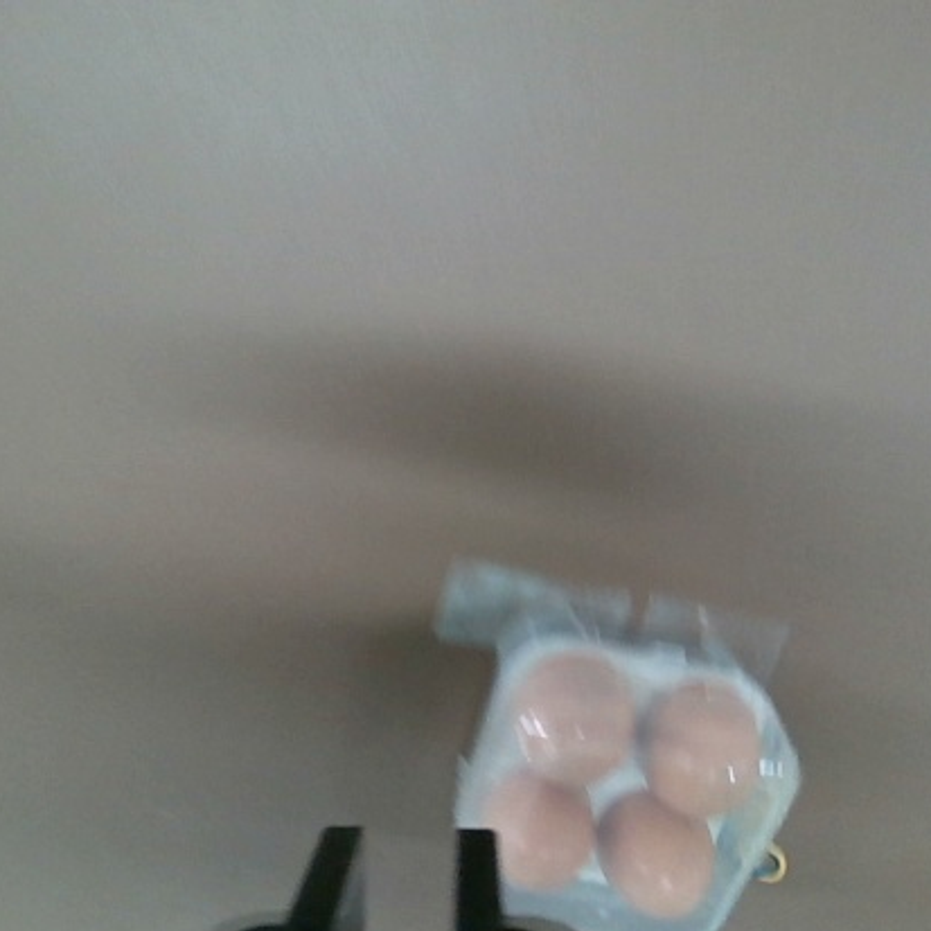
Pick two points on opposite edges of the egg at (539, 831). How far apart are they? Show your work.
Actual size ≈ 4.0 cm
Edges: (539, 778), (539, 889)
Size in pixels = 889 - 778 = 111 px
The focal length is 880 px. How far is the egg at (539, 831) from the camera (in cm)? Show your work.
Depth = focal length * actual size / size in pixels = 880 * 4.0 / 111 = 31.7 cm
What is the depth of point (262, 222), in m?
0.273
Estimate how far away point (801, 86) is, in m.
0.267
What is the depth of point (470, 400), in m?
0.297
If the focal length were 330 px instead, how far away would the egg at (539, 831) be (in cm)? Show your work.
Depth = focal length * actual size / size in pixels = 330 * 4.0 / 111 = 11.9 cm
